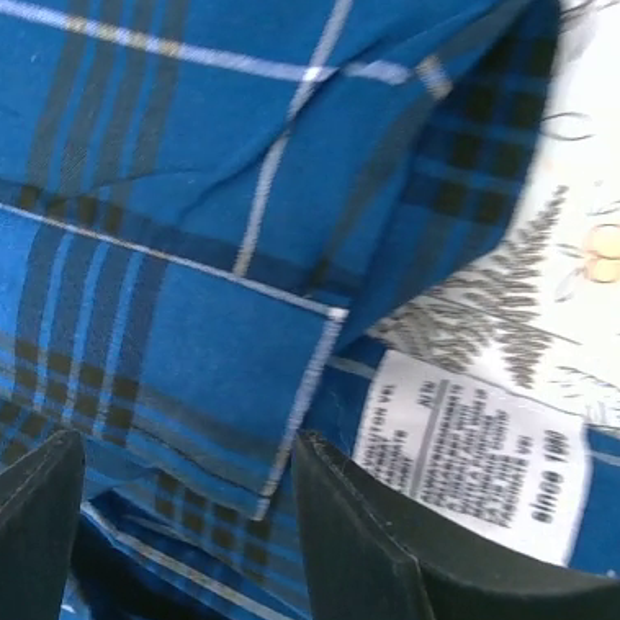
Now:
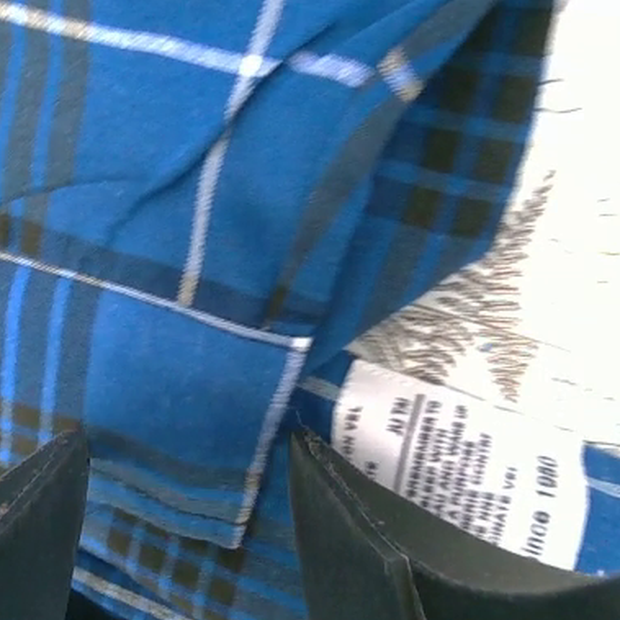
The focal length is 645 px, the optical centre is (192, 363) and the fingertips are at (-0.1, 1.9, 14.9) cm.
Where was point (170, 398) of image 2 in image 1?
[217, 360]
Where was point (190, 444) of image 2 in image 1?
[230, 407]
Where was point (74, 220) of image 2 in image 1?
[151, 204]
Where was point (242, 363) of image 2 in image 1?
[285, 328]
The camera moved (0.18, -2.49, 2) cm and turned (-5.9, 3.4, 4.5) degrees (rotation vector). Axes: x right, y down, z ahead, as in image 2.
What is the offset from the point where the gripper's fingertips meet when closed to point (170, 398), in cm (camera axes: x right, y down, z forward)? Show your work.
Same point in image 1: (217, 360)
Lens distortion: small
With the camera's turn undone = (217, 360) rotated by (5.9, -3.4, -4.5) degrees = (176, 293)
Disparity in y = 293 - 398 = -105 px
Pixels from centre = 293 - 363 = -70 px
Depth = (focal length * move down - pixels from centre * move ahead) / disparity = (645 * (-2.49) - (-70) * 2) / (-105) = (-1606.05 - (-140)) / (-105) = -1466.05 / (-105) = 14.0 cm
Right of the camera = (x - centre x) * depth / focal length = (170 - 192) * 14.0 / 645 = -0.5 cm
Down from the camera = (y - centre y) * depth / focal length = (398 - 363) * 14.0 / 645 = 0.8 cm
From the fingertips = (right, down, depth) - fingertips = (-0.5, 0.8, 14.0) - (-0.1, 1.9, 14.9) = (-0.4, -1.1, -0.9) cm
If I closed now, would that point be between the fingertips? maybe
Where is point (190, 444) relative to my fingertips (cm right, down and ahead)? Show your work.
Same point in image 1: (230, 407)
Lens distortion: small
With the camera's turn undone = (230, 407) rotated by (5.9, -3.4, -4.5) degrees = (192, 339)
Disparity in y = 339 - 444 = -105 px
Pixels from centre = 339 - 363 = -24 px
Depth = (focal length * move down - pixels from centre * move ahead) / disparity = (645 * (-2.49) - (-24) * 2) / (-105) = (-1606.05 - (-48)) / (-105) = -1558.05 / (-105) = 14.8 cm
Right of the camera = (x - centre x) * depth / focal length = (190 - 192) * 14.8 / 645 = 0.0 cm
Down from the camera = (y - centre y) * depth / focal length = (444 - 363) * 14.8 / 645 = 1.9 cm
From the fingertips = (right, down, depth) - fingertips = (0.0, 1.9, 14.8) - (-0.1, 1.9, 14.9) = (0.1, 0.0, -0.1) cm
If I closed now, would that point be between the fingertips? yes
